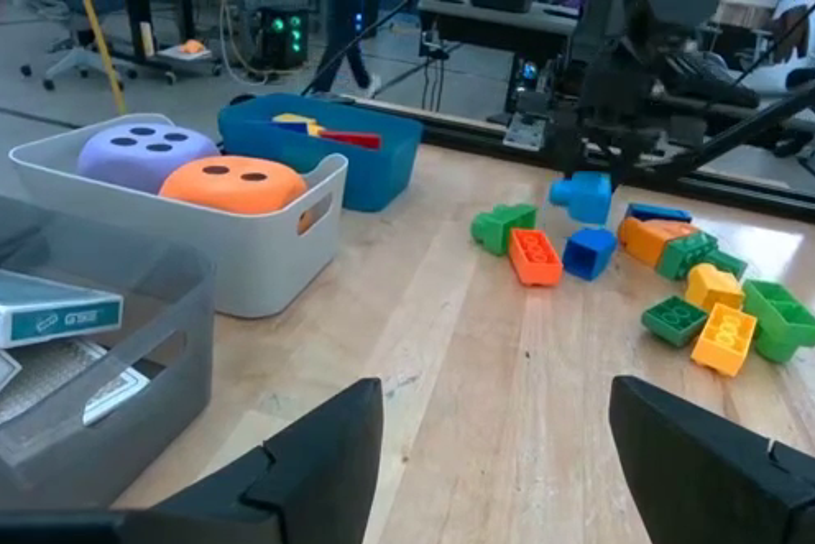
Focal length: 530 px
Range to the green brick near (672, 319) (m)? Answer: Roughly 0.410 meters.
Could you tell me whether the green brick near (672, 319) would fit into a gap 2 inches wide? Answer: yes
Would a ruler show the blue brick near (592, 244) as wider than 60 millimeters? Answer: no
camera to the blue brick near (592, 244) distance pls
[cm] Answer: Roughly 47.6 centimeters from the viewpoint.
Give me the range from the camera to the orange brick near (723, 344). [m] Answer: Looks like 0.387 meters.
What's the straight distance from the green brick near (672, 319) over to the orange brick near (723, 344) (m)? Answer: Approximately 0.040 meters.
